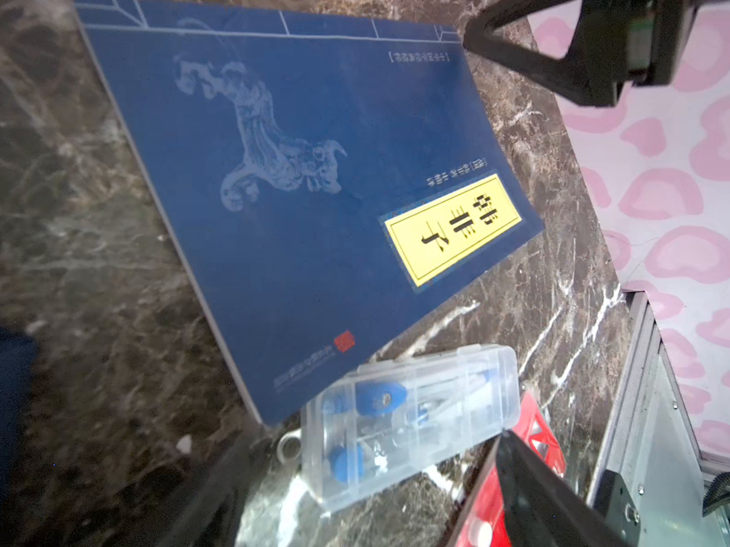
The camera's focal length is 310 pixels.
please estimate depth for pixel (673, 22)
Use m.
0.101 meters
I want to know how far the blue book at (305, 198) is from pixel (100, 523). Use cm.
11.0 centimeters
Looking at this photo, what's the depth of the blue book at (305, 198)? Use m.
0.120 meters
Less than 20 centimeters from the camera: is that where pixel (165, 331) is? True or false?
true
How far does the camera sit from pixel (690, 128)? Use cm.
28.2 centimeters
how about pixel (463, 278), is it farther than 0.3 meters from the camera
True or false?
false
